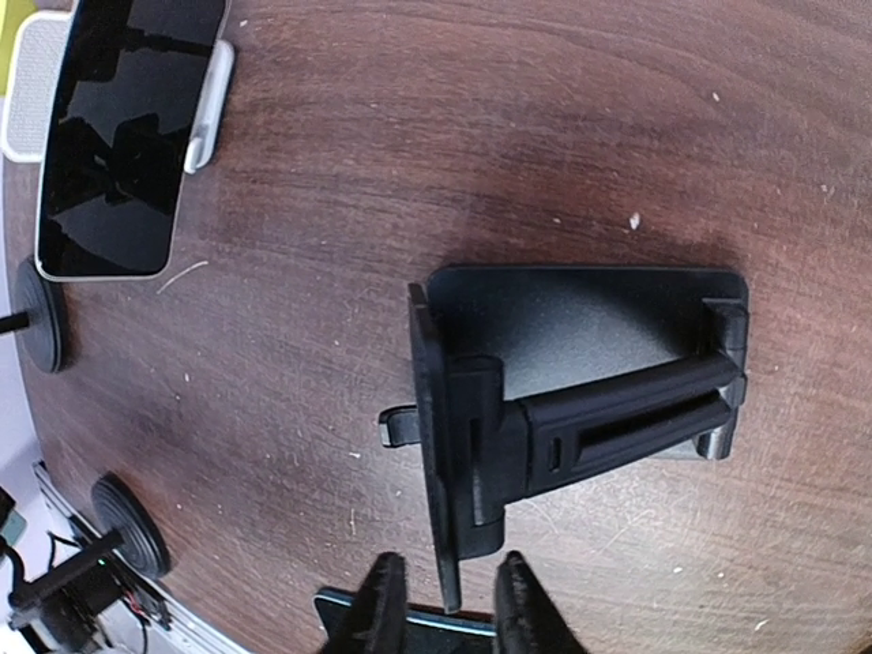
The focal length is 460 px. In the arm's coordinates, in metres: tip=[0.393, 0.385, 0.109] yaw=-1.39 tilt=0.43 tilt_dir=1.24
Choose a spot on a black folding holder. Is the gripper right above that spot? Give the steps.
Black folding holder: at (661, 348)
Spot straight below the gripper: (450, 571)
Gap right in the image: about 0.044 m
Gap up in the image: about 0.033 m
Image right, in the arm's axes = (cos(yaw), sin(yaw)) = (cos(-1.39), sin(-1.39)) = (0.180, -0.984)
Image up, in the arm's axes = (-sin(yaw), cos(yaw)) = (0.984, 0.180)
Move = gap right * image right + gap up * image up = 0.044 * (0.180, -0.984) + 0.033 * (0.984, 0.180) = (0.040, -0.037) m
Target = tip + move = (0.393, 0.385) + (0.040, -0.037) = (0.433, 0.348) m
Distance to move = sqrt(0.040^2 + (-0.037)^2) = 0.054 m
Lined up (within 0.02 m)? 0.054 >= 0.02, so no
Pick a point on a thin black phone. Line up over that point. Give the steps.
Thin black phone: at (138, 55)
Spot straight below the gripper: (450, 571)
Gap right in the image: about -0.152 m
Gap up in the image: about 0.158 m
Image right, in the arm's axes = (cos(yaw), sin(yaw)) = (cos(-1.39), sin(-1.39)) = (0.180, -0.984)
Image up, in the arm's axes = (-sin(yaw), cos(yaw)) = (0.984, 0.180)
Move = gap right * image right + gap up * image up = -0.152 * (0.180, -0.984) + 0.158 * (0.984, 0.180) = (0.128, 0.178) m
Target = tip + move = (0.393, 0.385) + (0.128, 0.178) = (0.521, 0.563) m
Distance to move = sqrt(0.128^2 + 0.178^2) = 0.219 m
Already lined up (within 0.02 m)? 0.219 >= 0.02, so no
